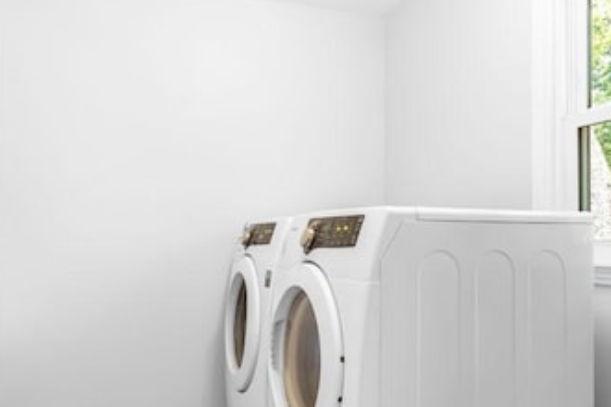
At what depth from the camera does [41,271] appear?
220 cm

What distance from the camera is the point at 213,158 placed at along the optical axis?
2.51 metres

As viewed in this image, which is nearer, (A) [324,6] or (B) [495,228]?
(B) [495,228]

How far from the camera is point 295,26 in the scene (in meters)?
2.72

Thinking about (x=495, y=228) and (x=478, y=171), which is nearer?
(x=495, y=228)

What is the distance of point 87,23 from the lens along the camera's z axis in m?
2.35

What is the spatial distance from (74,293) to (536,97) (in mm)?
1914

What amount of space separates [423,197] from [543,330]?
3.98 feet

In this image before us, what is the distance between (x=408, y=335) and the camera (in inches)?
47.4

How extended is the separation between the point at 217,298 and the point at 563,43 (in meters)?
1.67

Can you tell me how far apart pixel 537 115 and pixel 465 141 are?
0.38m

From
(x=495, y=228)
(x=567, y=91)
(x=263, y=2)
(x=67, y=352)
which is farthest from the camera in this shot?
(x=263, y=2)

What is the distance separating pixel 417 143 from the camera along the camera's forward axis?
257 centimetres

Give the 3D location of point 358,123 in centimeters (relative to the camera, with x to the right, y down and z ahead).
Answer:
(26, -40, 281)

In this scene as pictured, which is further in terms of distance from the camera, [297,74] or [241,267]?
[297,74]

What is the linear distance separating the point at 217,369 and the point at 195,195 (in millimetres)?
793

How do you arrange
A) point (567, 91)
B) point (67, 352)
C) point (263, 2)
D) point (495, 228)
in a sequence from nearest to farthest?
point (495, 228) < point (567, 91) < point (67, 352) < point (263, 2)

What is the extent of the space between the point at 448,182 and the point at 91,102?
1.55 metres

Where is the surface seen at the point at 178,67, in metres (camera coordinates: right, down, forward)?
(-0.58, -0.61, 2.48)

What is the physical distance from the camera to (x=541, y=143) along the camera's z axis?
1886mm

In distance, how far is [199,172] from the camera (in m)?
2.48

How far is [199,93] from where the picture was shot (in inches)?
98.7

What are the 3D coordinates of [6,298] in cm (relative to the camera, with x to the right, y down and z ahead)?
(-121, 39, 215)
